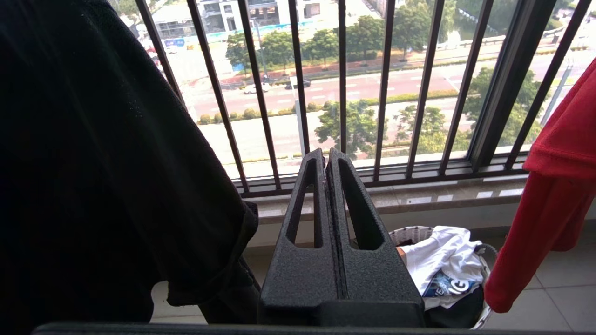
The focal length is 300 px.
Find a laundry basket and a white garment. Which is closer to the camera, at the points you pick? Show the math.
Laundry basket: pixel (419, 233), depth ≈ 101.7 cm
White garment: pixel (443, 264), depth ≈ 90.6 cm
Compare the depths: 90.6 < 101.7
Closer to the camera: white garment
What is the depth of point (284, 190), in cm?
123.3
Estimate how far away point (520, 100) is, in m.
1.019
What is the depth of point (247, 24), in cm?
85.6
